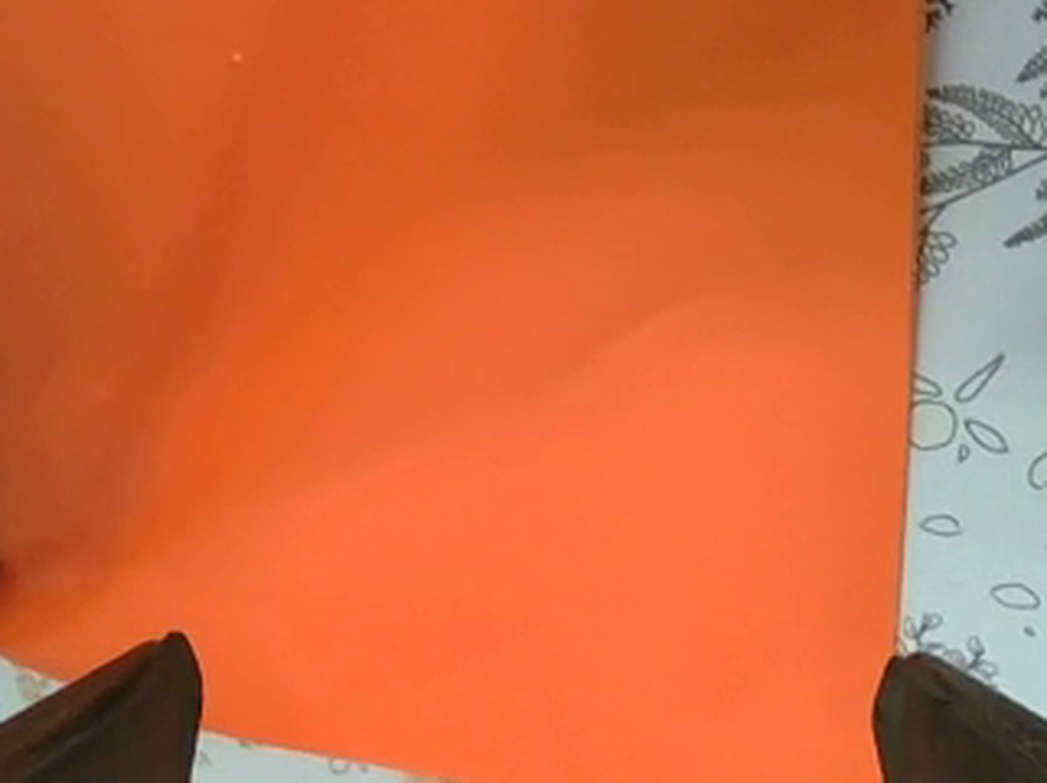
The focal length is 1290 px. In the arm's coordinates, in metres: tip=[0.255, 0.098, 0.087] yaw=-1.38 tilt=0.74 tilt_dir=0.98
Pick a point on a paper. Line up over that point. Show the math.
Paper: at (363, 154)
Going straight down, the gripper lands at: (791, 486)
Offset right in the picture: about -0.083 m
Offset up in the picture: about 0.048 m
Picture right, in the arm's axes = (cos(yaw), sin(yaw)) = (cos(-1.38), sin(-1.38)) = (0.190, -0.982)
Picture up, in the arm's axes = (-sin(yaw), cos(yaw)) = (0.982, 0.190)
Move = offset right * picture right + offset up * picture up = -0.083 * (0.190, -0.982) + 0.048 * (0.982, 0.190) = (0.031, 0.091) m
Target = tip + move = (0.255, 0.098) + (0.031, 0.091) = (0.286, 0.189) m
Distance to move = sqrt(0.031^2 + 0.091^2) = 0.096 m
Lined up already (within 0.02 m)? 0.096 >= 0.02, so no
